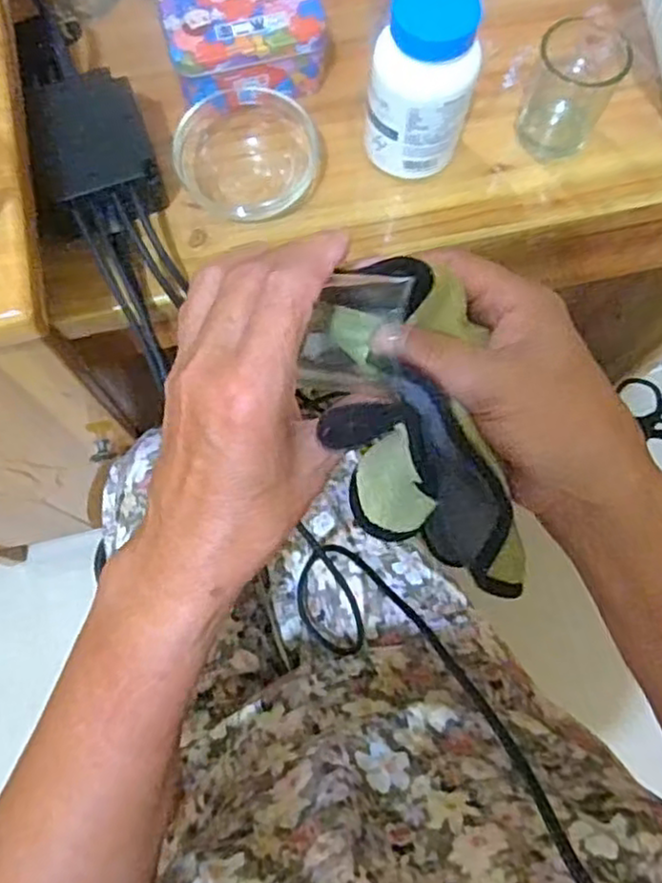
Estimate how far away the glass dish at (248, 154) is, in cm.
45.1
